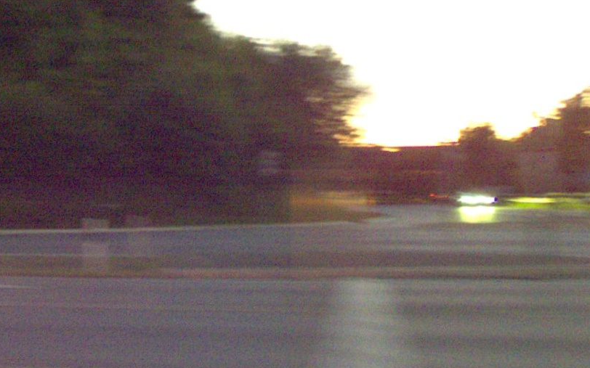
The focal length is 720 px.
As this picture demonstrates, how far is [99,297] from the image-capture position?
1079cm

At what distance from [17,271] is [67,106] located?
18.9m

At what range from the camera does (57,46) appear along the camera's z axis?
1539 inches

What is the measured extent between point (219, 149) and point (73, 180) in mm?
7497

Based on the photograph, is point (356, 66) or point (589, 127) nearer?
point (356, 66)

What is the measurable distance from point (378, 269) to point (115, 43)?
3095 cm

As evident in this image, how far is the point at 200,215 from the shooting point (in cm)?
3510

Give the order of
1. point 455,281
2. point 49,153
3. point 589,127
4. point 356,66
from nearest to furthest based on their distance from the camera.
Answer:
1. point 455,281
2. point 49,153
3. point 356,66
4. point 589,127

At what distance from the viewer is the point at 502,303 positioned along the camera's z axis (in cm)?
1010

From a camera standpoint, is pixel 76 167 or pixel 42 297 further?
pixel 76 167

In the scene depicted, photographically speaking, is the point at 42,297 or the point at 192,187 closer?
the point at 42,297

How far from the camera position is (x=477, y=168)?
81.9 m

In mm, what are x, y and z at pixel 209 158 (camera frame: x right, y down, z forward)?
(-4320, -1243, 36042)

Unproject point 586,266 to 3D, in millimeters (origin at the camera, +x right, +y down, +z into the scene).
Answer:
(5414, 1504, 14414)

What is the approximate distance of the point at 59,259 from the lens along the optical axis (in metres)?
17.9

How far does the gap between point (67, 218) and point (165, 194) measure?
5.35 meters

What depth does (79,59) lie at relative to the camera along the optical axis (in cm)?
3901

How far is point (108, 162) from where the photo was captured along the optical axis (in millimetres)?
34483

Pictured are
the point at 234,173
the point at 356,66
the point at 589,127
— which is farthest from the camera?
the point at 589,127

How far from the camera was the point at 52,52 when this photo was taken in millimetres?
38362

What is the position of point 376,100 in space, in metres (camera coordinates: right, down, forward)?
(5.42, -5.58, 50.90)

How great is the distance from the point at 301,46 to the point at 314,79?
3.16 metres

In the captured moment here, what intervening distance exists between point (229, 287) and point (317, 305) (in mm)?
2896
